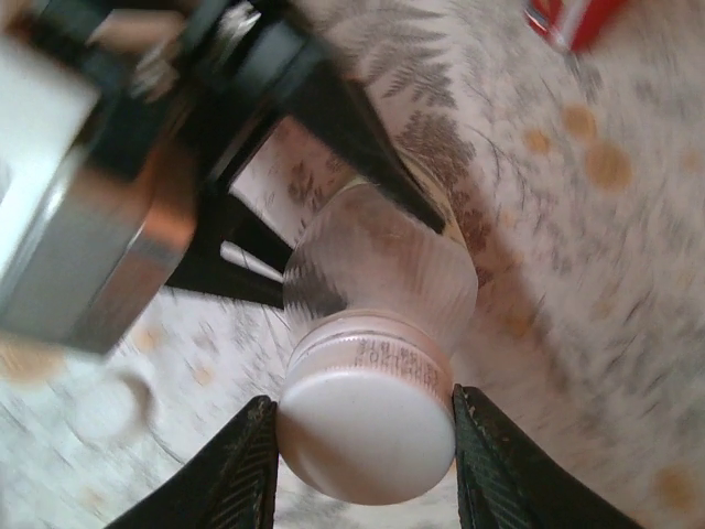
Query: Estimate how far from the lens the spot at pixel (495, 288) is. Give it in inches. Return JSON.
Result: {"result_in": 11.3}
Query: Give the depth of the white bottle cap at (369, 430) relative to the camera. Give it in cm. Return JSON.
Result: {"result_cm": 8.6}
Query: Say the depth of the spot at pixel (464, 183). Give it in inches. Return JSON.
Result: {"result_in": 11.9}
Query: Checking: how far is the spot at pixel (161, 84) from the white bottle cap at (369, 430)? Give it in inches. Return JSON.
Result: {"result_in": 2.9}
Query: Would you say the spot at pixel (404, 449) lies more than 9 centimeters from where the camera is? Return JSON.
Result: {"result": false}
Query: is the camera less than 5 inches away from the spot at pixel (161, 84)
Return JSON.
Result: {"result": true}
